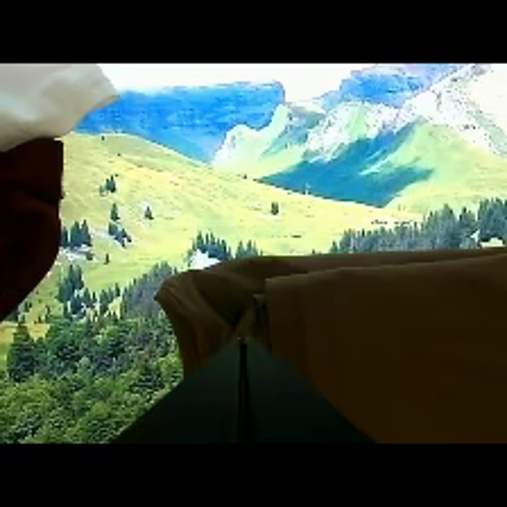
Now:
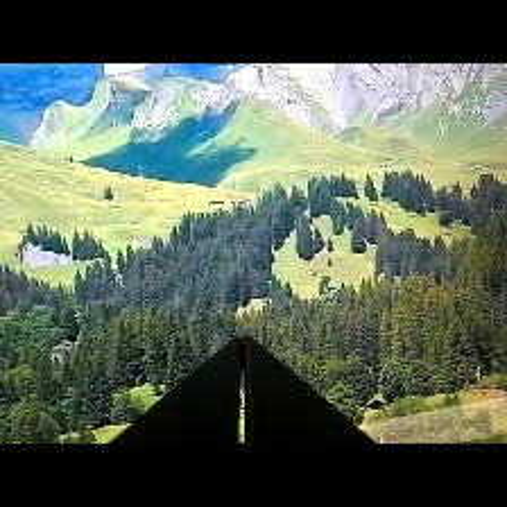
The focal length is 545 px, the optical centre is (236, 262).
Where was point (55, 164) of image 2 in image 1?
[229, 179]
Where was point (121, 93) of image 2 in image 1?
[297, 117]
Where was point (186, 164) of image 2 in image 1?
[355, 184]
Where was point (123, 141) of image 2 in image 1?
[295, 161]
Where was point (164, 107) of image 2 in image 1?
[337, 130]
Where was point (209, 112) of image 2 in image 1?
[381, 134]
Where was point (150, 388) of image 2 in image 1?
hidden
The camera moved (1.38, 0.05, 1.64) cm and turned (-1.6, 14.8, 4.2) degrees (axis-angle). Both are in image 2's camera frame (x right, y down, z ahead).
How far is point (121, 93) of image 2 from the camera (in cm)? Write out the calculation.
Same point in image 1: (297, 117)
Lens distortion: small
Corrected for the turn = (297, 117) rotated by (1.6, -14.8, -4.2) degrees = (144, 100)
Disparity in x = 144 - 121 = 23 px
Pixels from centre = 144 - 236 = -92 px
Depth = (focal length * move right - pixels from centre * move ahead) / disparity = (545 * 1.38 - (-92) * 1.64) / 23 = (752.1 - (-150.88)) / 23 = 902.98 / 23 = 39.3 cm
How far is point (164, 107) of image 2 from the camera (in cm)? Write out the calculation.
Same point in image 1: (337, 130)
Lens distortion: small
Corrected for the turn = (337, 130) rotated by (1.6, -14.8, -4.2) degrees = (185, 114)
Disparity in x = 185 - 164 = 21 px
Pixels from centre = 185 - 236 = -51 px
Depth = (focal length * move right - pixels from centre * move ahead) / disparity = (545 * 1.38 - (-51) * 1.64) / 21 = (752.1 - (-83.64)) / 21 = 835.74 / 21 = 39.8 cm
